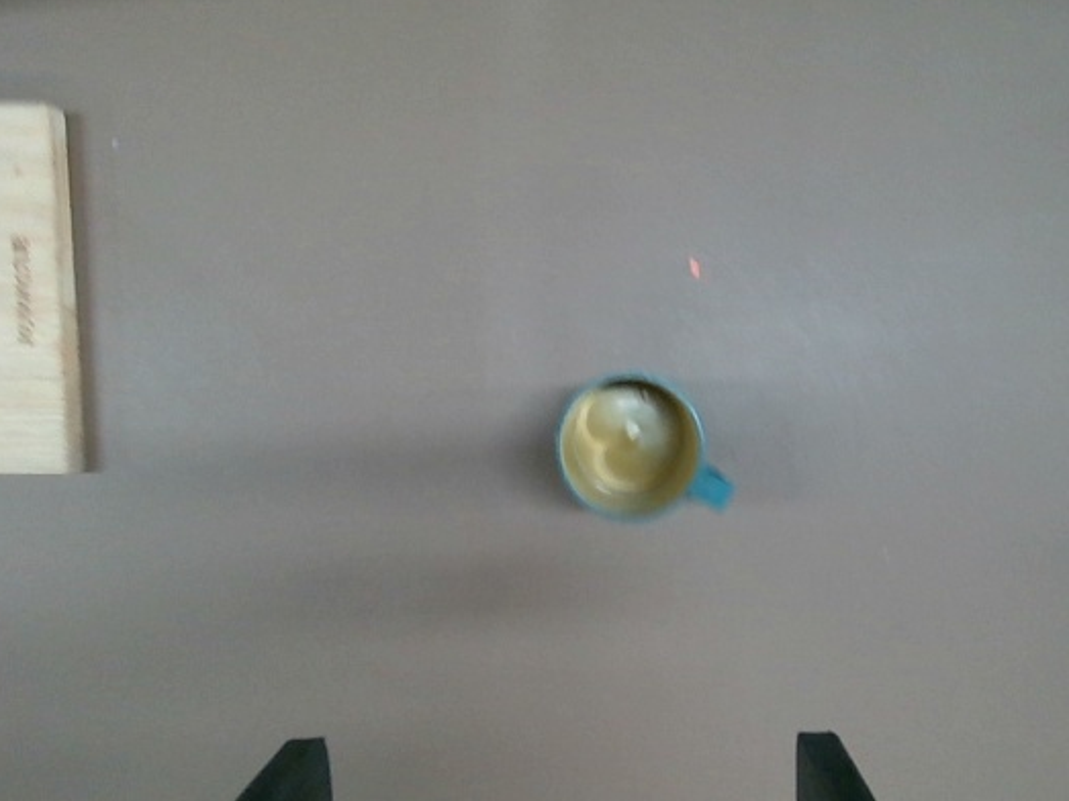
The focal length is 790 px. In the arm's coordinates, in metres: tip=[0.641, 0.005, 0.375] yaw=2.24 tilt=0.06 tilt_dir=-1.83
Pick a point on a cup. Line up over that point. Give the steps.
Cup: pixel (632, 442)
Going straight down, the gripper lands at: (614, 517)
Offset right in the image ≈ 0.012 m
Offset up in the image ≈ 0.047 m
Image right, in the arm's axes = (cos(yaw), sin(yaw)) = (cos(2.24), sin(2.24)) = (-0.620, 0.784)
Image up, in the arm's axes = (-sin(yaw), cos(yaw)) = (-0.784, -0.620)
Move = offset right × image right + offset up × image up = 0.012 × (-0.620, 0.784) + 0.047 × (-0.784, -0.620) = (-0.044, -0.020) m
Target = tip + move = (0.641, 0.005) + (-0.044, -0.020) = (0.597, -0.015) m
Length of the move = √((-0.044)² + (-0.020)²) = 0.048 m
Lined up already (within 0.02 m)? 0.048 ≥ 0.02, so no
